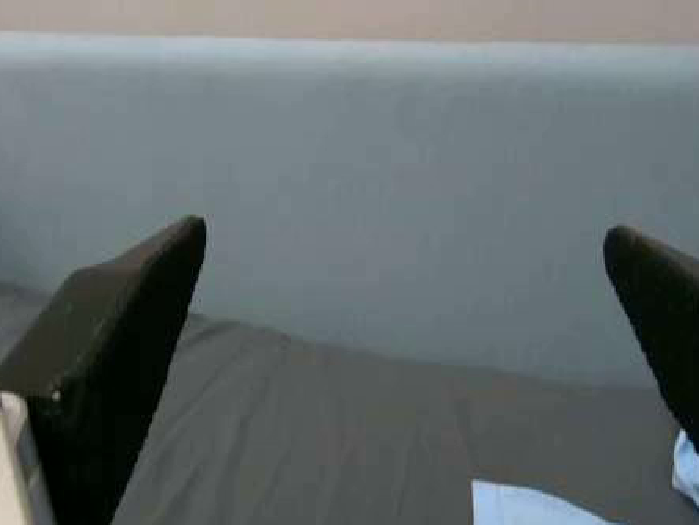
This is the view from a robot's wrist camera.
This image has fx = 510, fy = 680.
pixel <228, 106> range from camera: 562 mm
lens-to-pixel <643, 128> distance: 453 mm
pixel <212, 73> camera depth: 557 mm
